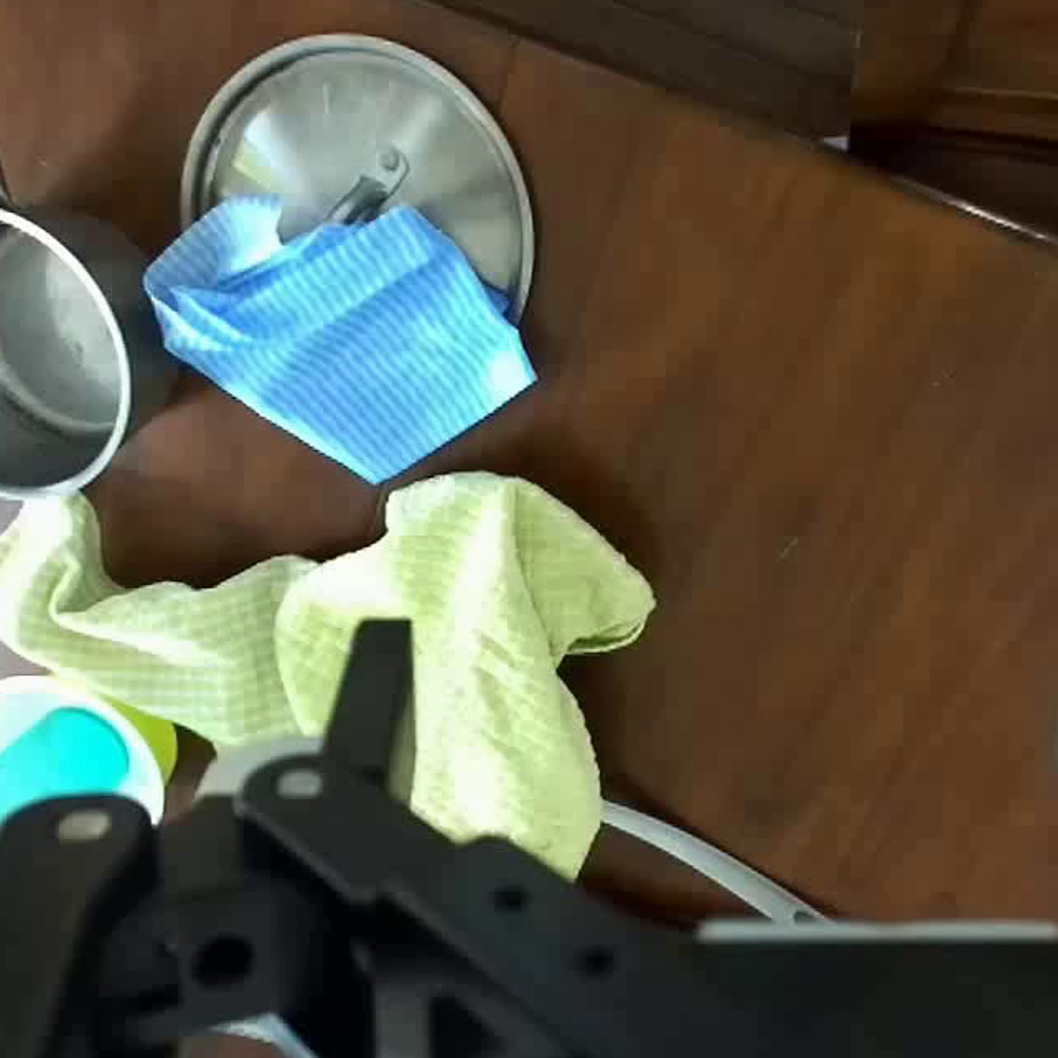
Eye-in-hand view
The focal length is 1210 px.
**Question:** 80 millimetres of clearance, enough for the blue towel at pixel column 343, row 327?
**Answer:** no

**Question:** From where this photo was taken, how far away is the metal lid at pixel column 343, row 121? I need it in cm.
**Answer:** 60.9 centimetres or so.

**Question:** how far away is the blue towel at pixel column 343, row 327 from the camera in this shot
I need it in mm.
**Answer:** It's about 585 millimetres away.

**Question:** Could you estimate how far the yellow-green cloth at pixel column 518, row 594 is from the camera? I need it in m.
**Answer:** I'd estimate 0.605 metres.

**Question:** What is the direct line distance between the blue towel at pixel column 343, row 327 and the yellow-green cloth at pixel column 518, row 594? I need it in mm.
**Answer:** Approximately 157 millimetres.

